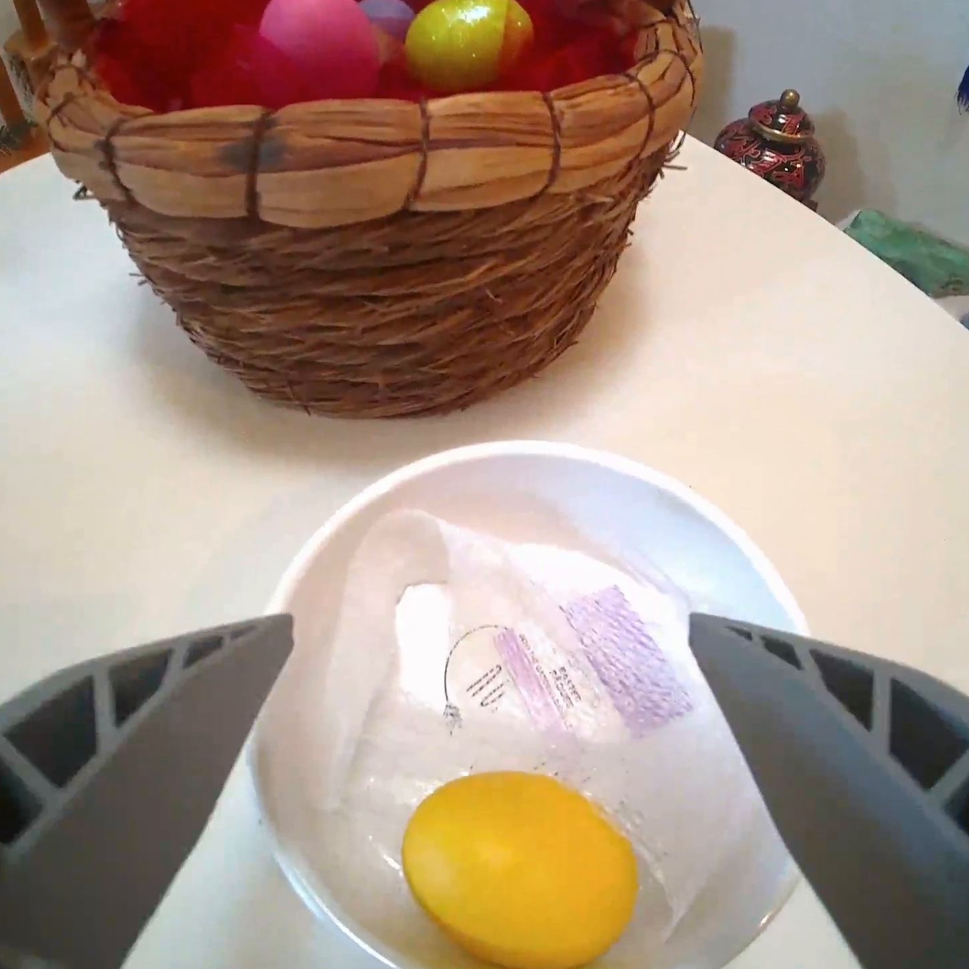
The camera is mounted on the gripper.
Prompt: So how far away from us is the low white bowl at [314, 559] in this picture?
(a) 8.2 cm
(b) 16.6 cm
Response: b

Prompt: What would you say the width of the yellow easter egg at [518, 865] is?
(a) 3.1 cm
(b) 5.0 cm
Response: b

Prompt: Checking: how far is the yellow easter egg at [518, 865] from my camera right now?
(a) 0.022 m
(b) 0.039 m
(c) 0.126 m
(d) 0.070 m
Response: c

